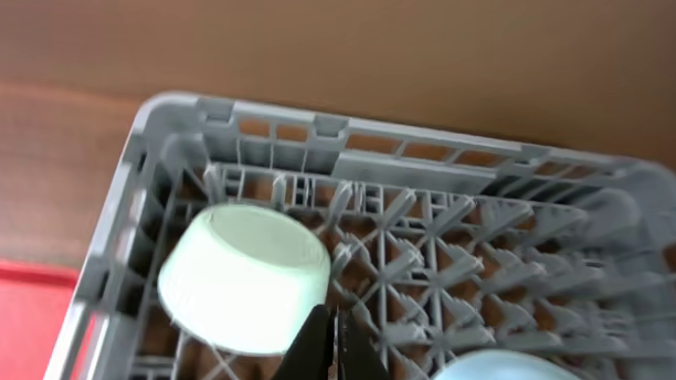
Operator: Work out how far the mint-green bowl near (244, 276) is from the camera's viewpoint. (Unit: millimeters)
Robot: 208 mm
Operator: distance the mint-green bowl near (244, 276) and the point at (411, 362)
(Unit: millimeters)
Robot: 172 mm
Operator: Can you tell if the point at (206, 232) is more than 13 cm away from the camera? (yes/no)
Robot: yes
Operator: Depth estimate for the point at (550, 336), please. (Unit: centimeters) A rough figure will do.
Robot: 32 cm
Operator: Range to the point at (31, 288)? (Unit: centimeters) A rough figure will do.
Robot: 29 cm
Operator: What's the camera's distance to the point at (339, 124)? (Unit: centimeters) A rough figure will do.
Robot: 30 cm
